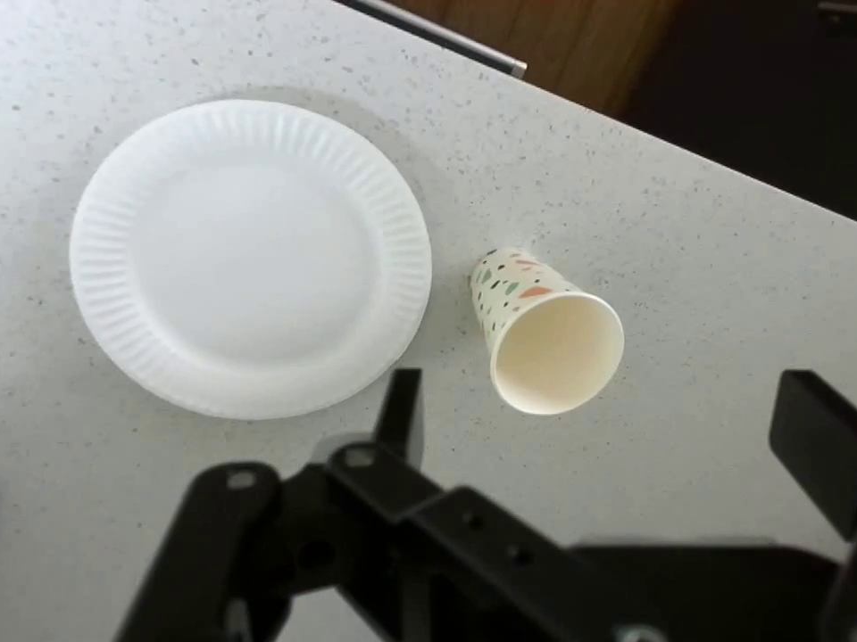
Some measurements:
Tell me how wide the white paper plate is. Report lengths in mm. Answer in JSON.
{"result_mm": 217}
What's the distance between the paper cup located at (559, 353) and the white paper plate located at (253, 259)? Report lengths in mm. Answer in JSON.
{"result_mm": 207}
